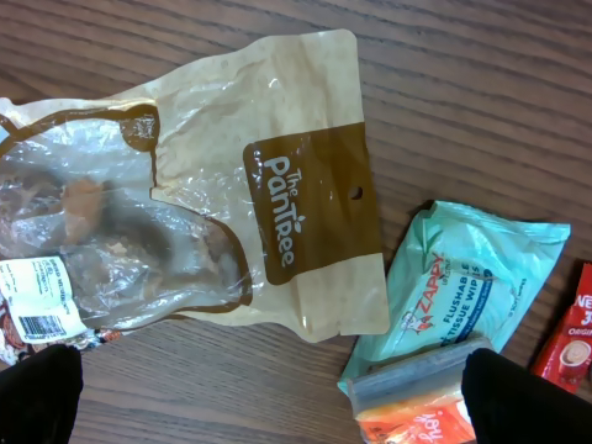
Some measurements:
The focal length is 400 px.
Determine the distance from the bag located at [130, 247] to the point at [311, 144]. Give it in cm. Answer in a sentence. The vector from the bag located at [130, 247] to the point at [311, 144] has a length of 10.2 cm.
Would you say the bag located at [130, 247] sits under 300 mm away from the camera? Yes.
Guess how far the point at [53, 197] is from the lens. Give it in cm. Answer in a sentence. Along the camera's viewing axis, the point at [53, 197] is 18.6 cm out.
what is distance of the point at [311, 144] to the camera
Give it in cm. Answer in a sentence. The distance between the lens and the point at [311, 144] is 18.7 cm.
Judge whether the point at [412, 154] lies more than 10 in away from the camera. No.
